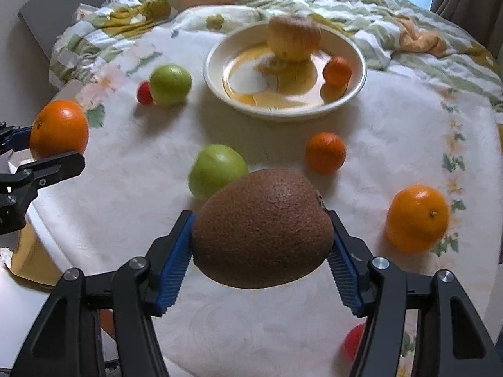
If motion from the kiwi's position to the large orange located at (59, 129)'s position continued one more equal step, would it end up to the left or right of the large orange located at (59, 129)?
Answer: Left.
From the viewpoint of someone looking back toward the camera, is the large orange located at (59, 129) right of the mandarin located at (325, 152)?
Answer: Yes.
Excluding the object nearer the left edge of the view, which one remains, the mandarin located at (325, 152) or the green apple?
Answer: The mandarin.
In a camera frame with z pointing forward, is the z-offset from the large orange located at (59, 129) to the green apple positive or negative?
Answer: Positive.
